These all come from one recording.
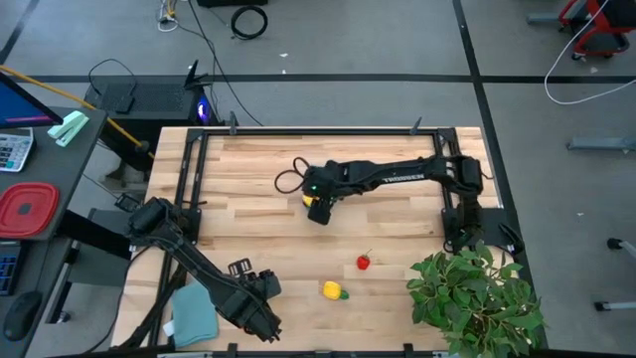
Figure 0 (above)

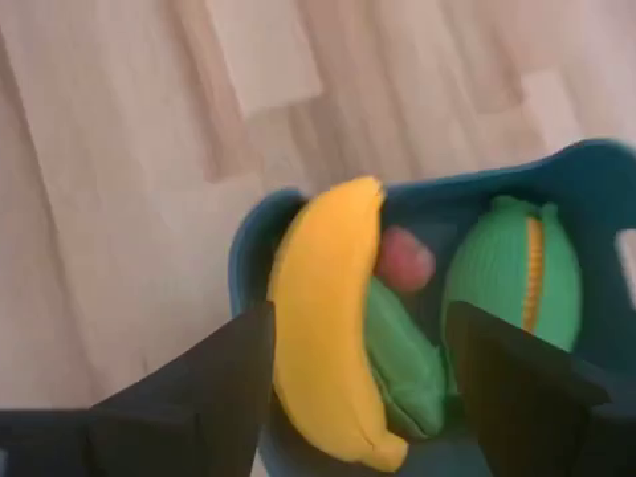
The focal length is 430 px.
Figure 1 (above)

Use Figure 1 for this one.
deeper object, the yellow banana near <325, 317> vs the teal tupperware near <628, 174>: The teal tupperware.
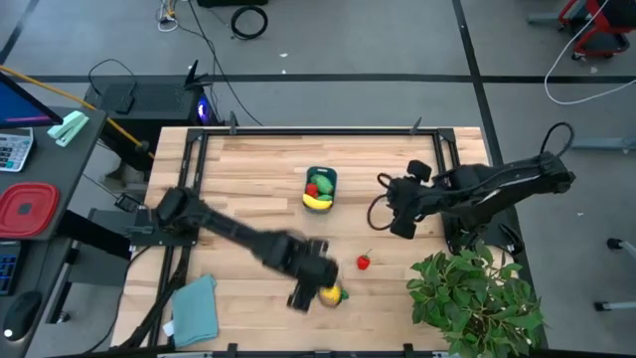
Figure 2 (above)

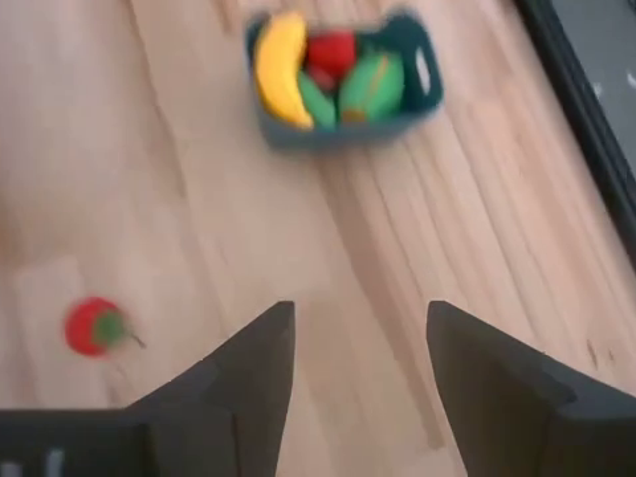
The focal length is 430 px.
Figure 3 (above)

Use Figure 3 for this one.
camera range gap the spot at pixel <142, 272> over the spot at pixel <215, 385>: 10.6 inches.
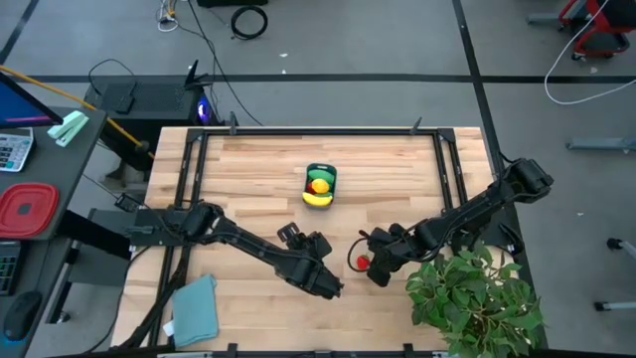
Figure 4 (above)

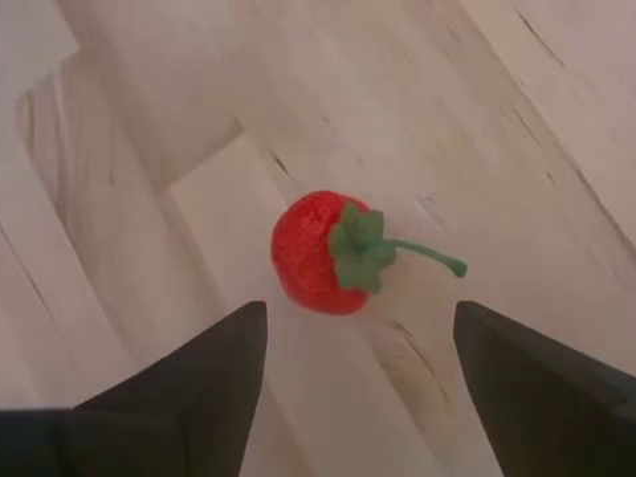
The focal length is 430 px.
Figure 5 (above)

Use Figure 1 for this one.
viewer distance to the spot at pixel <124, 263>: 7.5 inches.
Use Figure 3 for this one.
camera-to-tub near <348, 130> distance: 13.6 inches.
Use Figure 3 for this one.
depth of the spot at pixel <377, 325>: 14.1 inches.
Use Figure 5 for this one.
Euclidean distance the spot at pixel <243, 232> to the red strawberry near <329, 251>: 2.3 inches.
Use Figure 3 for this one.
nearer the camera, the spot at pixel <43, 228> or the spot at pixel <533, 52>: The spot at pixel <43, 228>.
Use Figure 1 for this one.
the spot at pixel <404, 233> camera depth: 7.3 inches.
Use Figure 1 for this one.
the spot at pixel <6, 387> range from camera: 7.1 inches.
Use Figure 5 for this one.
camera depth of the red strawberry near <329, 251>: 4.8 inches.
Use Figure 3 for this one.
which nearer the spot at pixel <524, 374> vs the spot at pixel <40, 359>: The spot at pixel <524, 374>.
